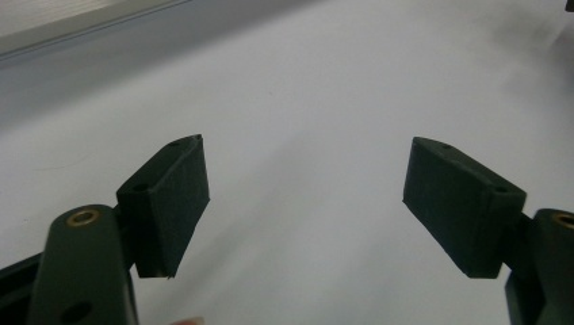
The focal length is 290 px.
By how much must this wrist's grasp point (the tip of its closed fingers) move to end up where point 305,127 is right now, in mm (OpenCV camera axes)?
(7, -18, 85)

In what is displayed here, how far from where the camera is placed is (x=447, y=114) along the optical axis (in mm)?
232

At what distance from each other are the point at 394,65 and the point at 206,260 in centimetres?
20.9

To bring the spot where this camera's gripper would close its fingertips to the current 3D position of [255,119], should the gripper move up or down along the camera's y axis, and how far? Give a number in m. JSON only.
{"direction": "up", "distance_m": 0.022}

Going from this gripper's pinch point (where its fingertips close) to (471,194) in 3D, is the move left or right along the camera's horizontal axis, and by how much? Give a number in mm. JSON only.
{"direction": "right", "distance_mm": 44}

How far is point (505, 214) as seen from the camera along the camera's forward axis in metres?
0.073

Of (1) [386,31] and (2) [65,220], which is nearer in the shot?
(2) [65,220]

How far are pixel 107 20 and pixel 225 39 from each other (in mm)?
76

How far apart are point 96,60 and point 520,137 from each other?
31.9 centimetres

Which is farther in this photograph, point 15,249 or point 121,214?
point 15,249

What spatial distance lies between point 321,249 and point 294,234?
0.016 metres

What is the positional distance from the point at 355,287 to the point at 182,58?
0.176 metres

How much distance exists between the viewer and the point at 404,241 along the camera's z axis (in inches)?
6.69

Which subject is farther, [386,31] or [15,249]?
[386,31]

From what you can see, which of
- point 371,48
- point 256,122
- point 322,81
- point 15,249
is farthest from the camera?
point 371,48

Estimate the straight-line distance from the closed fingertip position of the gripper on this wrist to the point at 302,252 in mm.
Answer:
68

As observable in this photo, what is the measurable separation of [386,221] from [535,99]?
22.1 cm

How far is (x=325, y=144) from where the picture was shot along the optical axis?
0.190 meters

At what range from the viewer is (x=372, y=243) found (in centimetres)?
16.5

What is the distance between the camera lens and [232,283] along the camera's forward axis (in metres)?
0.138

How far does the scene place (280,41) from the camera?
226 millimetres

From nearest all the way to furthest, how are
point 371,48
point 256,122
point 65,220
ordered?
point 65,220
point 256,122
point 371,48

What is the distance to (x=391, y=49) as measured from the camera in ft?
0.832

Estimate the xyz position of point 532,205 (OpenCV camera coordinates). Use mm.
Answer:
(175, 30, 208)

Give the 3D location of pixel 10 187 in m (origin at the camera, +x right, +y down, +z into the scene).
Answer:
(-0.128, 0.011, 0.135)

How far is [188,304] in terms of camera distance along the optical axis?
0.425 ft

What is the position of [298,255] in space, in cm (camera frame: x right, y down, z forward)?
(0.6, 4.8, 15.2)
